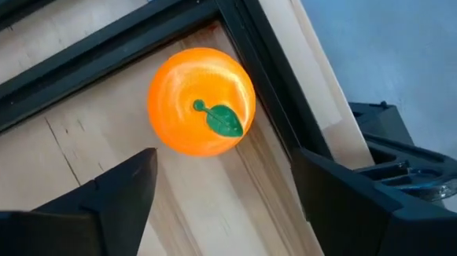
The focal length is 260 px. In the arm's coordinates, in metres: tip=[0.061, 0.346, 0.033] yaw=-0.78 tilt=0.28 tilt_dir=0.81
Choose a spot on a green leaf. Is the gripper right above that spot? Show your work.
Green leaf: at (202, 102)
Where the gripper would land: (230, 159)
Gap right in the picture ≈ -0.012 m
Gap up in the picture ≈ 0.025 m
Picture right, in the arm's axes = (cos(yaw), sin(yaw)) = (cos(-0.78), sin(-0.78)) = (0.711, -0.703)
Picture up, in the arm's axes = (-sin(yaw), cos(yaw)) = (0.703, 0.711)
Move = gap right × picture right + gap up × picture up = -0.012 × (0.711, -0.703) + 0.025 × (0.703, 0.711) = (0.009, 0.026) m
Target = tip + move = (0.061, 0.346) + (0.009, 0.026) = (0.070, 0.372) m
Distance to move = √(0.009² + 0.026²) = 0.028 m
Lined up (within 0.02 m)? 0.028 ≥ 0.02, so no
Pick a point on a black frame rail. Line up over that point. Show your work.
Black frame rail: at (259, 45)
Where the gripper would land: (230, 159)
Gap right in the picture ≈ 0.017 m
Gap up in the picture ≈ 0.054 m
Picture right, in the arm's axes = (cos(yaw), sin(yaw)) = (cos(-0.78), sin(-0.78)) = (0.711, -0.703)
Picture up, in the arm's axes = (-sin(yaw), cos(yaw)) = (0.703, 0.711)
Move = gap right × picture right + gap up × picture up = 0.017 × (0.711, -0.703) + 0.054 × (0.703, 0.711) = (0.050, 0.026) m
Target = tip + move = (0.061, 0.346) + (0.050, 0.026) = (0.111, 0.372) m
Distance to move = √(0.050² + 0.026²) = 0.056 m
Lined up before moving (within 0.02 m)? 0.056 ≥ 0.02, so no
